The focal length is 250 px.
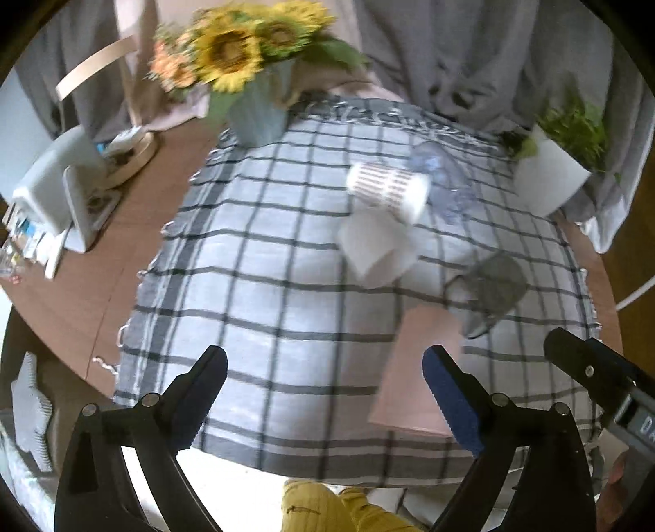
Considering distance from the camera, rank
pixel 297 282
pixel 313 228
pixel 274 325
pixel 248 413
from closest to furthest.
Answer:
pixel 248 413, pixel 274 325, pixel 297 282, pixel 313 228

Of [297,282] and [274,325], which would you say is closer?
[274,325]

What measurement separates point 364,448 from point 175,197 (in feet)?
1.405

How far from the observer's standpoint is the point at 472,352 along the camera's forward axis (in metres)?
0.234

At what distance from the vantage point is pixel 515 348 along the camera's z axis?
0.768ft

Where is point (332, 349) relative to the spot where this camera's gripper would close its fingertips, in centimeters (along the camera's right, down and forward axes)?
(0.7, 3.5, 10.7)

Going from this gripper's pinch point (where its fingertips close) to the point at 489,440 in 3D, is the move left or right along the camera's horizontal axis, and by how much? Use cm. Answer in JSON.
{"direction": "right", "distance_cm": 4.8}

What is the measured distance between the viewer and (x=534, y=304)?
263 millimetres

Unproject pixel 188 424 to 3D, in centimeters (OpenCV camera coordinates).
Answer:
(-4.6, 5.0, 6.5)

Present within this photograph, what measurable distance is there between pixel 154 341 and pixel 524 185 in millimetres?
637

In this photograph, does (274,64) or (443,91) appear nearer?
(274,64)

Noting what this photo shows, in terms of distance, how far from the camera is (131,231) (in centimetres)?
31.0

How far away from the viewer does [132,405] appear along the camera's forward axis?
0.192 m

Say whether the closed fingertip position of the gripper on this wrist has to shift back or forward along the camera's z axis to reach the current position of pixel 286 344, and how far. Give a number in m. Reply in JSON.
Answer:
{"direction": "forward", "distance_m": 0.108}

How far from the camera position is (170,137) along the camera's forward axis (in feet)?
1.464

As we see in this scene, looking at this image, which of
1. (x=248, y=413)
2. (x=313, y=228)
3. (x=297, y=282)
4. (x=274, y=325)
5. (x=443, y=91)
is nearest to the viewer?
(x=248, y=413)

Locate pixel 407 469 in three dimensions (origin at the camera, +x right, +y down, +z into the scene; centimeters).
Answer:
(7.9, 18.3, 17.8)

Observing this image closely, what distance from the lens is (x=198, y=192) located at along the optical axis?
0.337 m

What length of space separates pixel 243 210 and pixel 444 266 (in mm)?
270

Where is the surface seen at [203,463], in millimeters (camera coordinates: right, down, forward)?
(-131, 201, 193)

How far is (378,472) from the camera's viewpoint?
17.9 cm

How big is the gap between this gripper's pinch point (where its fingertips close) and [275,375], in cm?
11.9

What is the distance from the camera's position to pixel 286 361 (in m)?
0.230

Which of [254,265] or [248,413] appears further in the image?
[254,265]

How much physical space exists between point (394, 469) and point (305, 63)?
0.635 m

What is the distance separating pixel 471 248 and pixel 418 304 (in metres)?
0.128

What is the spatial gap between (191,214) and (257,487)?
35.7 cm
